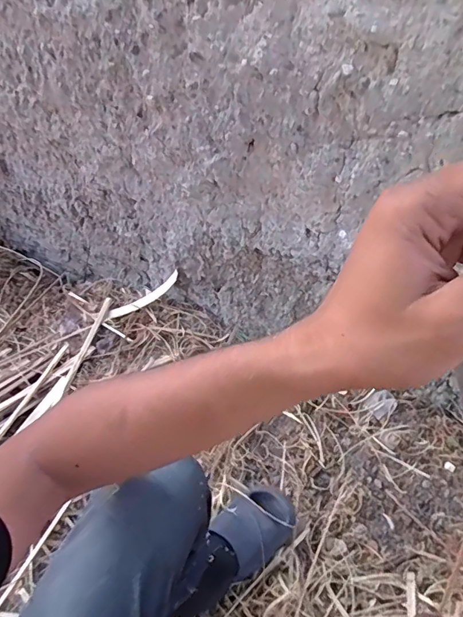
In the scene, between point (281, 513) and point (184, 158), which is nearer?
point (281, 513)

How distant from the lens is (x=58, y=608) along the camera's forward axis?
0.380 m

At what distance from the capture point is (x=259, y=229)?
1.010 meters

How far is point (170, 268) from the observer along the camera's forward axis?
1.247 m

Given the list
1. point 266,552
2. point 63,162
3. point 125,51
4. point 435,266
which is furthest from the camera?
point 63,162

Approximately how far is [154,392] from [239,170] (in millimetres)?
753

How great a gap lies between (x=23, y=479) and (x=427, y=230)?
298mm

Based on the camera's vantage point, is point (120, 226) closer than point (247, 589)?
No

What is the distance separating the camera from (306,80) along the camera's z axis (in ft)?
2.524

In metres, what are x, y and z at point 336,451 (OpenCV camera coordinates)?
(0.245, 0.336, 1.013)

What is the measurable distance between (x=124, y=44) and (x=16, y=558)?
936 mm

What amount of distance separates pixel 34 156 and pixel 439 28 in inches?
44.26

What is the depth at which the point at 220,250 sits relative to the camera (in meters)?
1.108

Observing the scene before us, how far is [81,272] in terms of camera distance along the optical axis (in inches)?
60.39

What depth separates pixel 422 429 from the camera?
101.9 cm

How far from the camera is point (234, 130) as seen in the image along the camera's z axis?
87.4 cm

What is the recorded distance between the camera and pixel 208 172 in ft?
3.184

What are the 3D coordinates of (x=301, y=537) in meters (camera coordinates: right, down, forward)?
(0.139, 0.457, 0.860)

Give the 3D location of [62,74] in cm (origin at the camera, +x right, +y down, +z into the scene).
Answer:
(-40.1, -55.4, 102.1)

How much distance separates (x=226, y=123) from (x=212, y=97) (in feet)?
0.185

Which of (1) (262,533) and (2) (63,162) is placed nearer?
(1) (262,533)

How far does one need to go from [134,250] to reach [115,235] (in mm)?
72

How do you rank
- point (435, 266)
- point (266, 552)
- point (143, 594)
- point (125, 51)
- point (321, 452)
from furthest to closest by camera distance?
point (321, 452)
point (125, 51)
point (266, 552)
point (143, 594)
point (435, 266)
